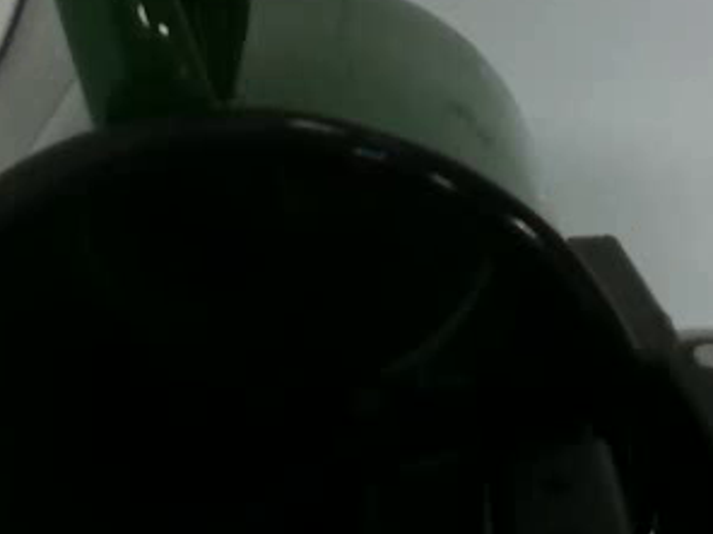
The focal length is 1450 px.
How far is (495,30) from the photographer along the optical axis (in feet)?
1.013

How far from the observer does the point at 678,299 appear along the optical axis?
12.32 inches

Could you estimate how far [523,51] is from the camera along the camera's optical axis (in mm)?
309

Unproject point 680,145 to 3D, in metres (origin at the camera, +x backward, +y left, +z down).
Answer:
(-0.306, -0.068, -0.026)

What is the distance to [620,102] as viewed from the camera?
0.307m

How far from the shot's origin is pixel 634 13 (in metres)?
0.303

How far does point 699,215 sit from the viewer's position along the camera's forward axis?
12.15 inches

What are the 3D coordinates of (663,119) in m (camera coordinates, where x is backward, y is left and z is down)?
(-0.306, -0.064, -0.031)

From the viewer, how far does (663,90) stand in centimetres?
30.5

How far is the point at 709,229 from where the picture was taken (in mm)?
309

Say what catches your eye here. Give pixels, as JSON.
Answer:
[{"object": "mug", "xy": [278, 349]}]
